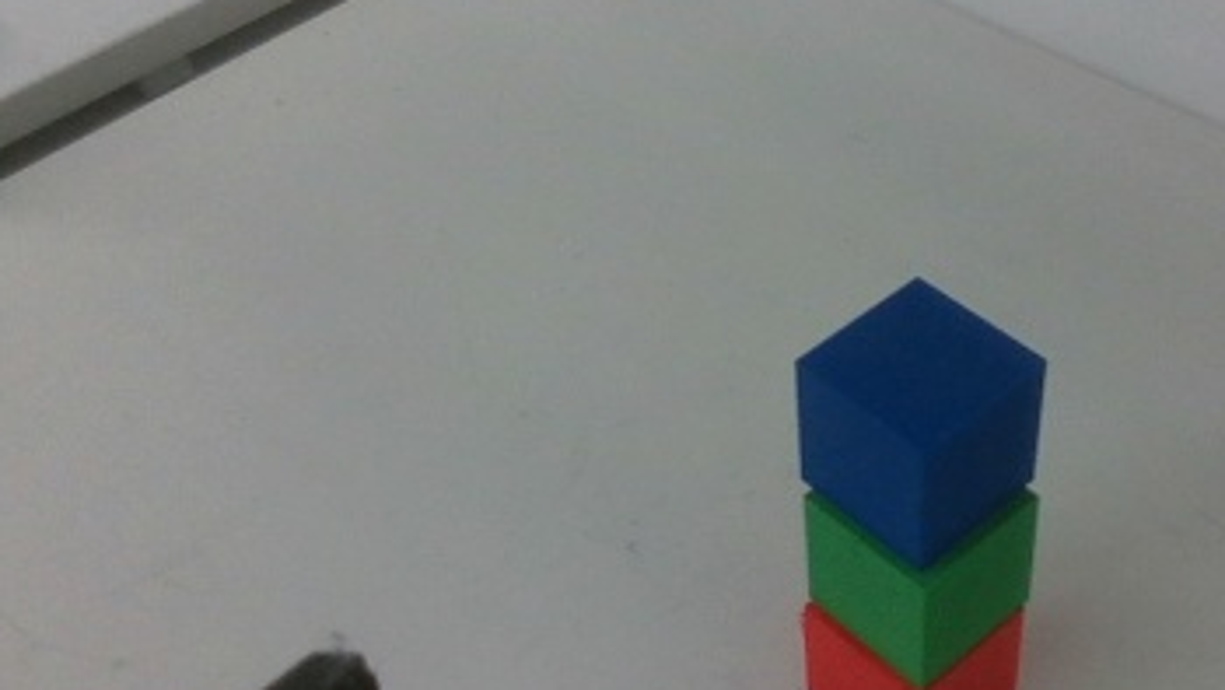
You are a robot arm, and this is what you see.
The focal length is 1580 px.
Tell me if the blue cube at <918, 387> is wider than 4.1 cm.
Yes.
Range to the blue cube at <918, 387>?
Around 42.3 cm.
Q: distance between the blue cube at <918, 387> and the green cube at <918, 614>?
Around 7.0 cm.
